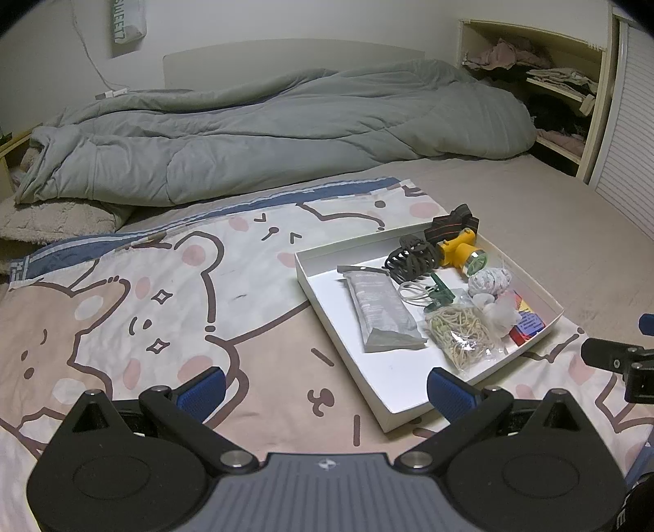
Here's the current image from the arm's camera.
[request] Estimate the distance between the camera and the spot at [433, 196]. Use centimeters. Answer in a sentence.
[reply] The camera depth at the spot at [433, 196] is 68.6 centimetres.
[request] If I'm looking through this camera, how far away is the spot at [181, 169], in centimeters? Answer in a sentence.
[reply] The camera is separated from the spot at [181, 169] by 61.5 centimetres.
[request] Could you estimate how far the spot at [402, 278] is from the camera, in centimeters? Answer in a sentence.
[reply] The distance from the camera to the spot at [402, 278] comes out to 44.9 centimetres.
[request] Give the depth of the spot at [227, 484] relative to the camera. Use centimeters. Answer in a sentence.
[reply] The spot at [227, 484] lies at roughly 5.2 centimetres from the camera.
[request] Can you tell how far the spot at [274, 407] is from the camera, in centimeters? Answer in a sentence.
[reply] Relative to the camera, the spot at [274, 407] sits at a depth of 30.9 centimetres.
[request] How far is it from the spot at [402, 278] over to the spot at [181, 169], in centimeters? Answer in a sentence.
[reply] The direct distance between the spot at [402, 278] and the spot at [181, 169] works out to 55.7 centimetres.
